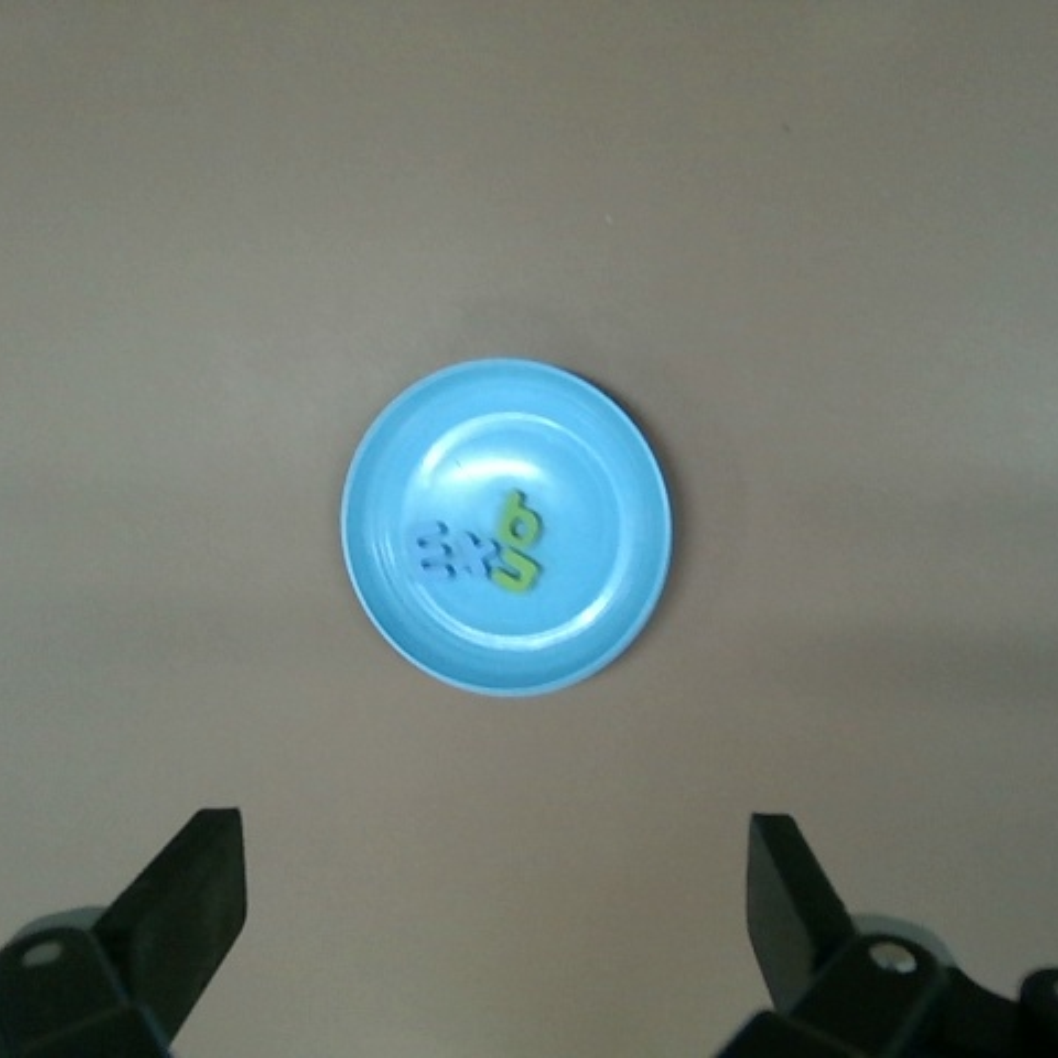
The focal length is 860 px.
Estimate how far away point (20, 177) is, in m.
0.56
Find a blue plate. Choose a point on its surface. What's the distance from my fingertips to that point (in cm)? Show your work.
Where the fingertips would meet: pixel (495, 861), depth: about 16.4 cm
Blue plate: pixel (505, 505), depth: about 52.1 cm
Forward = object depth - fingertip depth = 52.1 - 16.4 = 35.7 cm
Right of the fingertips: about -1.6 cm
Down from the fingertips: about -8.2 cm
Total distance = sqrt(forward^2 + right^2 + down^2) = sqrt(35.7^2 + (-1.6)^2 + (-8.2)^2) = 36.7 cm
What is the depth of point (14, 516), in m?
0.59
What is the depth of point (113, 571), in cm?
58.2
